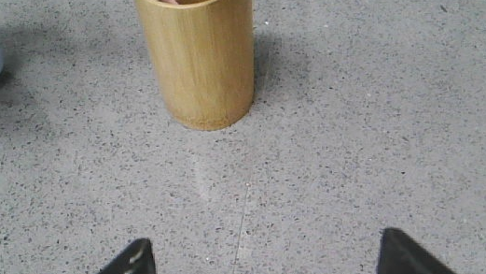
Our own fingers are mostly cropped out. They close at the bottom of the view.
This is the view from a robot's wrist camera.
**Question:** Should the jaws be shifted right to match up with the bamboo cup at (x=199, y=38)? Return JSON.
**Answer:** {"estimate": false}

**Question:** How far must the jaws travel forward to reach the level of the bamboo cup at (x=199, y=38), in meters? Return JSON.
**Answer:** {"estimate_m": 0.204}

